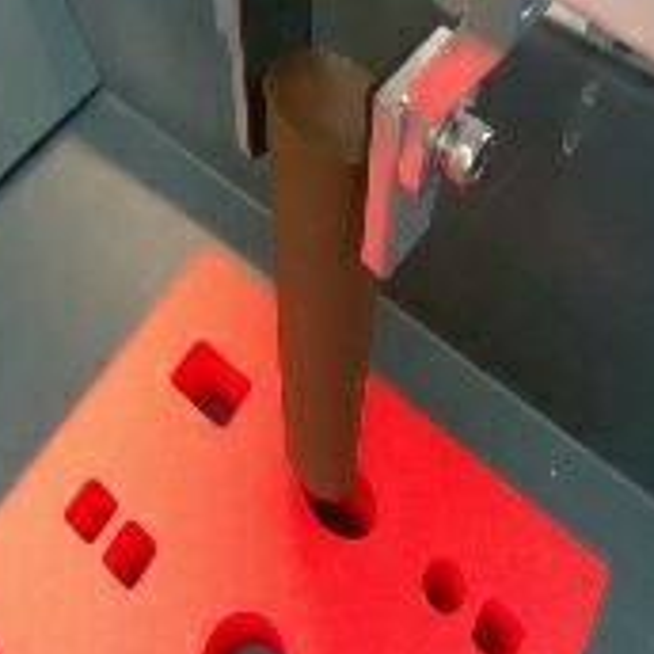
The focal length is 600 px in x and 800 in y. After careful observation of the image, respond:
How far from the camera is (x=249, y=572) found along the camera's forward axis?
0.838 ft

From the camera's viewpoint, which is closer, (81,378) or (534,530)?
(534,530)

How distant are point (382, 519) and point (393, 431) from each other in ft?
0.109

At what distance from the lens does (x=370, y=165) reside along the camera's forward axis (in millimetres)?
125

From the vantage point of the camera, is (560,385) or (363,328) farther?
(560,385)

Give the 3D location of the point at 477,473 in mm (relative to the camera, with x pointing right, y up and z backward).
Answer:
(69, -51, -279)

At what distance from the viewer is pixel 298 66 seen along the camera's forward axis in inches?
5.63

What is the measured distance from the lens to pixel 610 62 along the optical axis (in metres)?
0.258

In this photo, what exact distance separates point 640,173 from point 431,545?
156 mm

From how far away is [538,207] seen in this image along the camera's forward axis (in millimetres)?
301

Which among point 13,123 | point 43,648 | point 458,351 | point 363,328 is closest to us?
point 363,328

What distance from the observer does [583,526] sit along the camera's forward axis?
12.70 inches

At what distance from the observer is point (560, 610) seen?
10.06 inches

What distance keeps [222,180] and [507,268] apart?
0.652 ft

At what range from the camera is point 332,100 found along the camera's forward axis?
140 mm

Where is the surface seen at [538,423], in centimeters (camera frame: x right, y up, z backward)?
(12.0, -4.1, -34.6)

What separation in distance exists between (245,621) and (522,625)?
11.7 cm

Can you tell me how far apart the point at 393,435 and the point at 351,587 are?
2.28 inches

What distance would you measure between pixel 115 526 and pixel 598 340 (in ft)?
0.811

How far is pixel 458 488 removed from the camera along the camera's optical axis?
0.276 m

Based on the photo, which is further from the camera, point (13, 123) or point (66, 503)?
point (13, 123)

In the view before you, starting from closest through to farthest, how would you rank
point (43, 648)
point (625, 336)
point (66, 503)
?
point (43, 648) < point (66, 503) < point (625, 336)

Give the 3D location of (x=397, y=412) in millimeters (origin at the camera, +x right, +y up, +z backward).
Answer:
(34, -31, -290)
